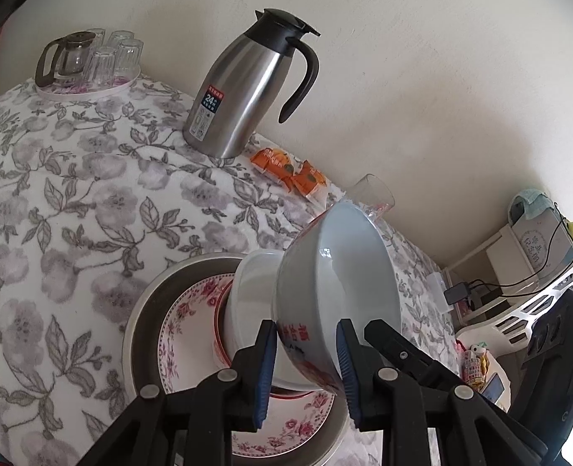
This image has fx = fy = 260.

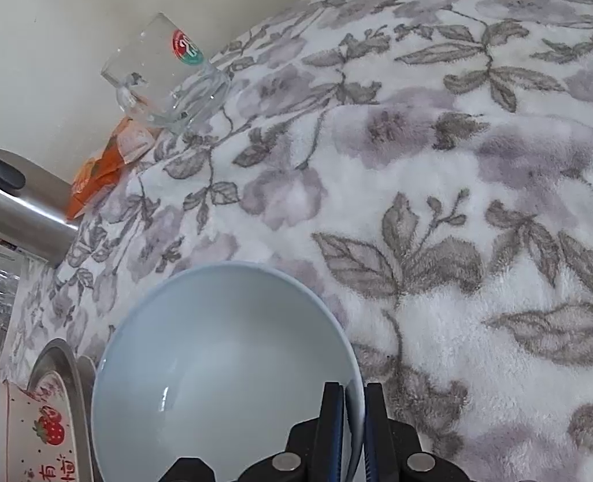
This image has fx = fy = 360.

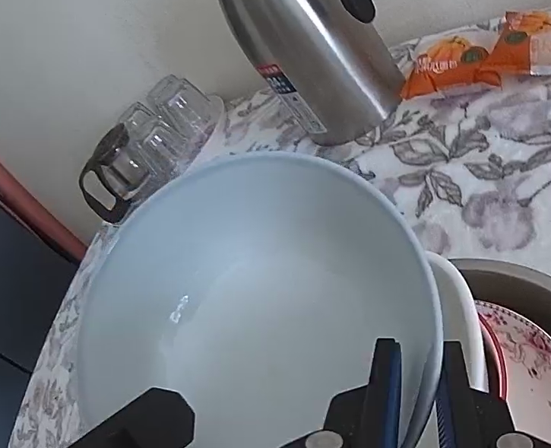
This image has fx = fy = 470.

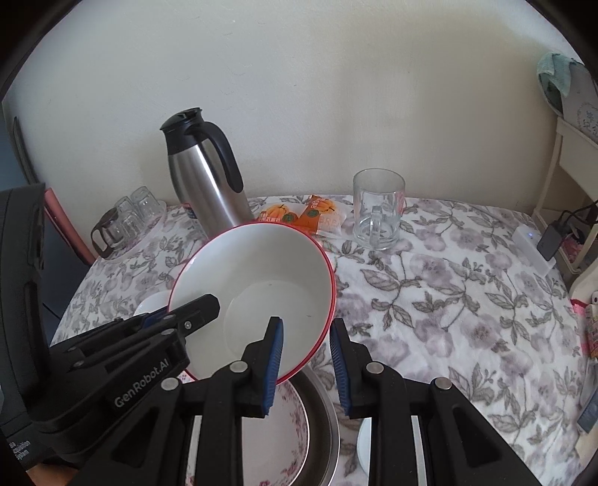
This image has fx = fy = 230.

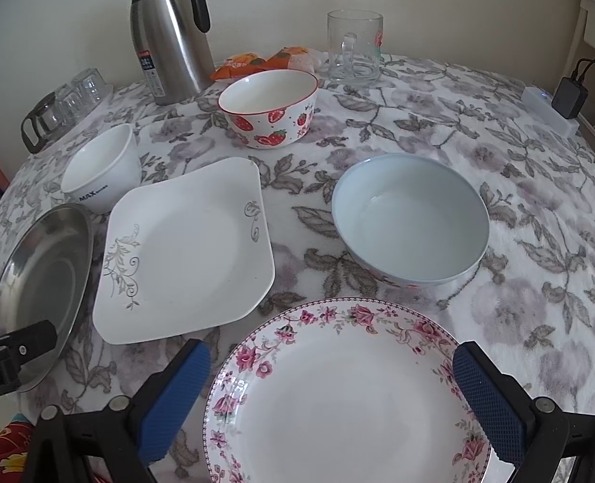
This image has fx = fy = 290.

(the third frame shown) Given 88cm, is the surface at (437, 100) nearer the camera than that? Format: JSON {"answer": true}
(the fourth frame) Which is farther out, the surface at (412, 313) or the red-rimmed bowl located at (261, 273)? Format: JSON {"answer": "surface at (412, 313)"}
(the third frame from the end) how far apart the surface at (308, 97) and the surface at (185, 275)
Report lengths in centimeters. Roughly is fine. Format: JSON {"answer_cm": 33}
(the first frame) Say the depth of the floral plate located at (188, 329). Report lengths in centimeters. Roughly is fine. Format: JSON {"answer_cm": 21}
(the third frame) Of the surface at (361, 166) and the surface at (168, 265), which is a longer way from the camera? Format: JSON {"answer": "surface at (361, 166)"}
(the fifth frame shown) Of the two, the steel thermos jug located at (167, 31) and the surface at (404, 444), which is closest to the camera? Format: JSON {"answer": "surface at (404, 444)"}
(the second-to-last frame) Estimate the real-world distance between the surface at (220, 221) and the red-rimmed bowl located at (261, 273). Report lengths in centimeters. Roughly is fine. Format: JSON {"answer_cm": 27}
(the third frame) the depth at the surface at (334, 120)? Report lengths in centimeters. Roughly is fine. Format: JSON {"answer_cm": 47}
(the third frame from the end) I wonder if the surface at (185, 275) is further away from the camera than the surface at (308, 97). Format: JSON {"answer": false}
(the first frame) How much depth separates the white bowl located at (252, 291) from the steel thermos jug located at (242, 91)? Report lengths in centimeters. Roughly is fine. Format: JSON {"answer_cm": 18}
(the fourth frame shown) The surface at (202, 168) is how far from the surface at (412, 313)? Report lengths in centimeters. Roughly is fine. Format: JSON {"answer_cm": 40}
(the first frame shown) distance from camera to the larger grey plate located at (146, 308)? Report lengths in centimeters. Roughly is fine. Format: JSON {"answer_cm": 19}
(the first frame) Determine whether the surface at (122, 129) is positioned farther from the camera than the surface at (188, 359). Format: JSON {"answer": true}
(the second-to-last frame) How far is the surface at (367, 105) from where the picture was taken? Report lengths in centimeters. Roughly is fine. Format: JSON {"answer_cm": 36}
